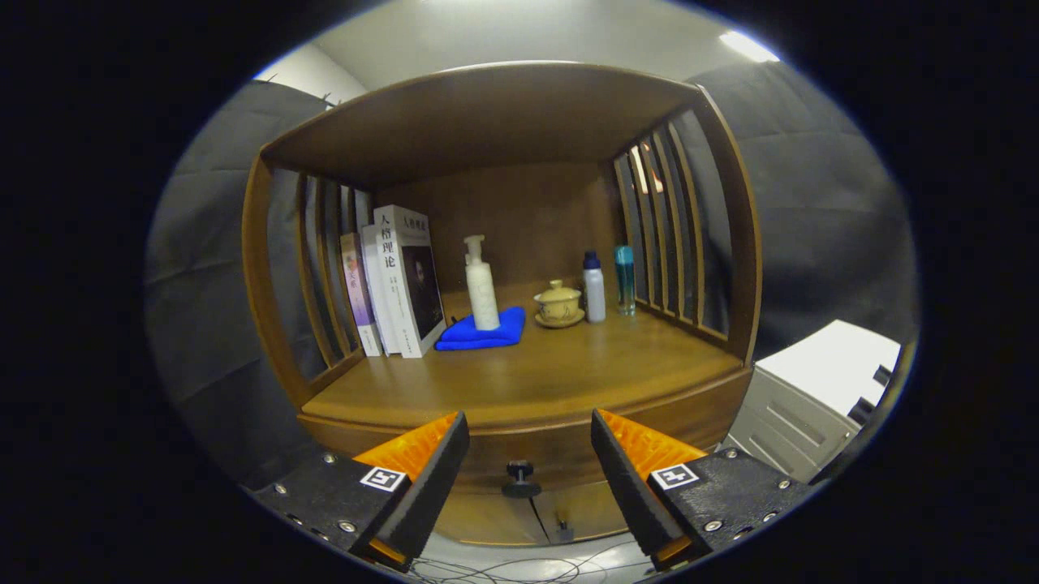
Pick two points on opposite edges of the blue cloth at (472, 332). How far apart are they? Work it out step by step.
Actual size ≈ 13.6 cm
Edges: (440, 339), (523, 323)
Apparent size = √((523 − 440)² + (339 − 323)²) = 85 px
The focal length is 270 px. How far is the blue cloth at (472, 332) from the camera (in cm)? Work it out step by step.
Depth = focal length × actual size ÷ apparent size = 270 × 13.6 ÷ 85 = 43.2 cm
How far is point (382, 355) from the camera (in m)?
0.390
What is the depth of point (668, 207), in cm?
31.9
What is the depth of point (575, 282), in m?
0.540
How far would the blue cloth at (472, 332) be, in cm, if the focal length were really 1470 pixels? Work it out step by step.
Depth = focal length × actual size ÷ apparent size = 1470 × 13.6 ÷ 85 = 235.2 cm
